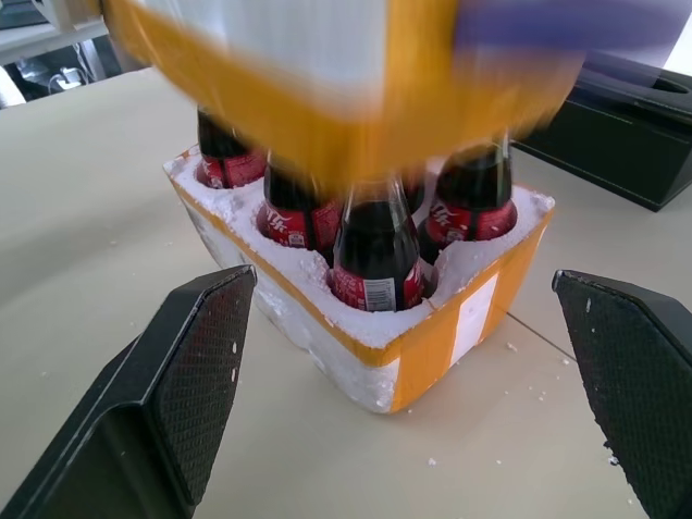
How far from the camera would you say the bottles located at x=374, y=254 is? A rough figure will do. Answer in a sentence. The bottles located at x=374, y=254 is at a depth of 22 cm.
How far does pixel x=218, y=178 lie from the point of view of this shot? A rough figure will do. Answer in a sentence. The estimated depth of pixel x=218, y=178 from the camera is 33 cm.
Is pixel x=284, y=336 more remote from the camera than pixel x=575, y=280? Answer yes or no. Yes.
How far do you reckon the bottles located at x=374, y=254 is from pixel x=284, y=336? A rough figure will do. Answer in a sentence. In the real scene, the bottles located at x=374, y=254 and pixel x=284, y=336 are separated by 15 cm, point to point.
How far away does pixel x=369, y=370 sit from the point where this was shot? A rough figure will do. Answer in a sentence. Pixel x=369, y=370 sits 23 cm from the camera.
